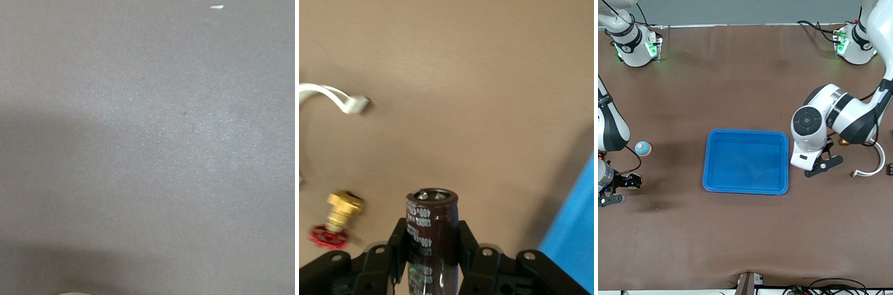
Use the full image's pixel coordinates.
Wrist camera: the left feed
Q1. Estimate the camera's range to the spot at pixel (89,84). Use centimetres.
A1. 21.4

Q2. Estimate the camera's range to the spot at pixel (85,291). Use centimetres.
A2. 21.7

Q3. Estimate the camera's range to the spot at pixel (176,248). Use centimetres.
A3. 22.3

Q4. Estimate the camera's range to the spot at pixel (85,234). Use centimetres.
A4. 21.6

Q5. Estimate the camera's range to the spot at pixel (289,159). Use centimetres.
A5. 22.9

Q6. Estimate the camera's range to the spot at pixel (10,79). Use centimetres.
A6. 20.8

